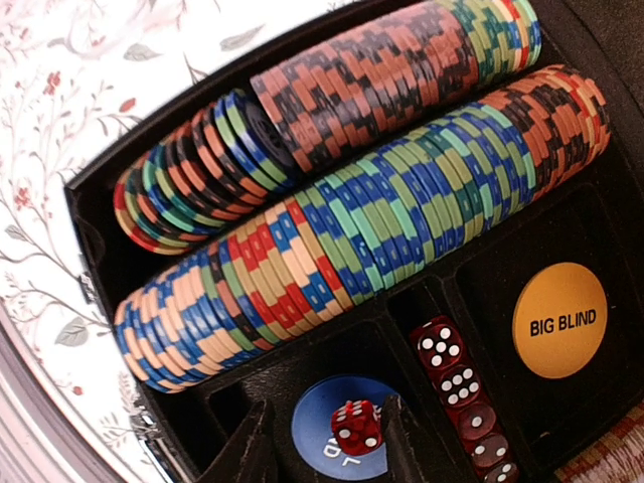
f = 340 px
What horizontal-and-vertical displacement aligns the gripper with the blue disc seen at 314,440 in centimetres? Roughly is fine. 0 to the left and 4 down
what's the side-to-side gap from the fingers to the red die seen at 356,430
(in centimetres) Roughly is fine. 1 to the right
